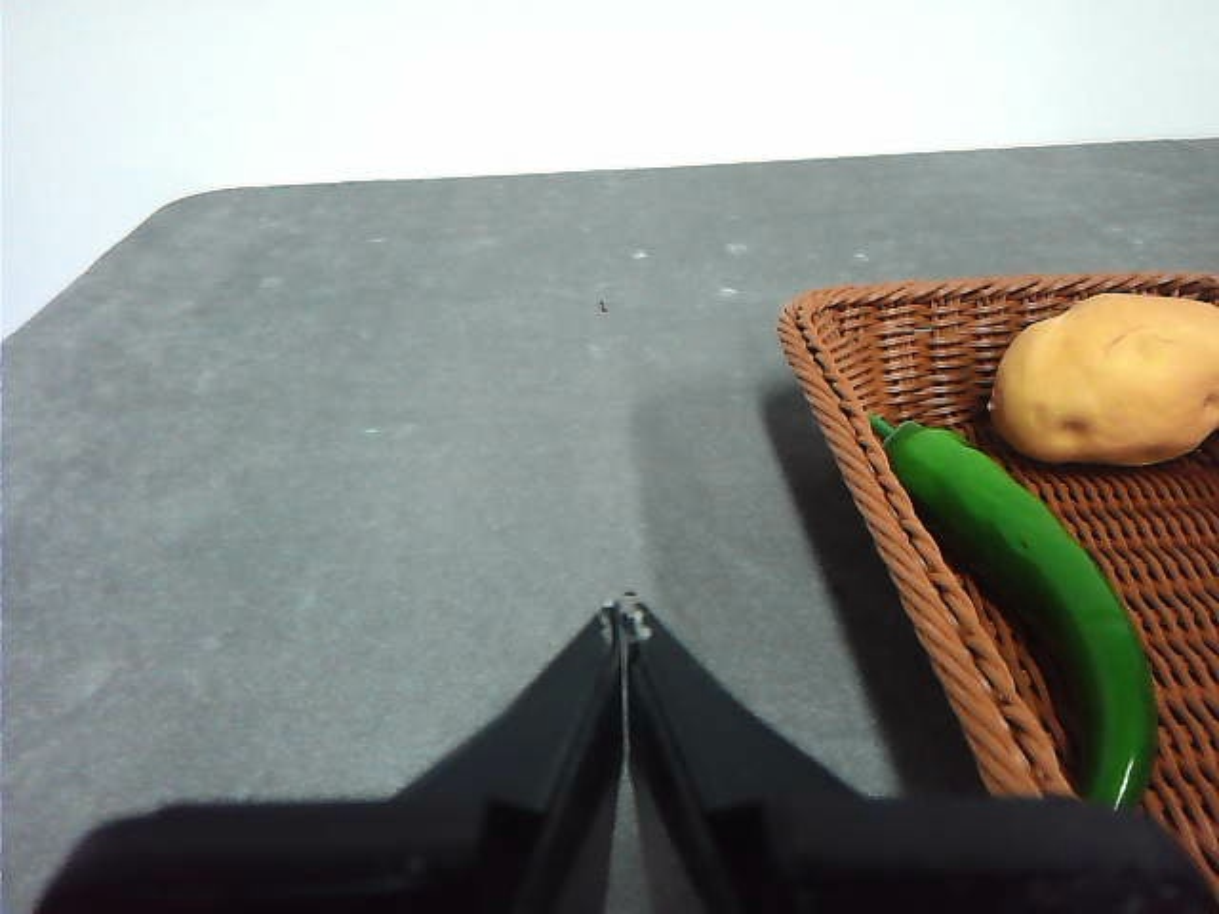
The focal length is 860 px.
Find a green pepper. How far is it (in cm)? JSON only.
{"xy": [1000, 532], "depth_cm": 27.2}
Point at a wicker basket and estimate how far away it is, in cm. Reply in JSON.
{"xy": [899, 351], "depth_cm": 37.4}
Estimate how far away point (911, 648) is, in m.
0.28
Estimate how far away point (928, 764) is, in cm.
24.6
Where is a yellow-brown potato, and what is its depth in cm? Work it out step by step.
Pixel: (1111, 381)
Opposite edges: (1103, 296), (1103, 461)
Size in pixels = 461 − 296 = 165 px
True size ≈ 6.3 cm
Distance from the camera = focal length × true size ÷ size in pixels = 860 × 6.3 ÷ 165 = 32.8 cm
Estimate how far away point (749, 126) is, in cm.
72.4
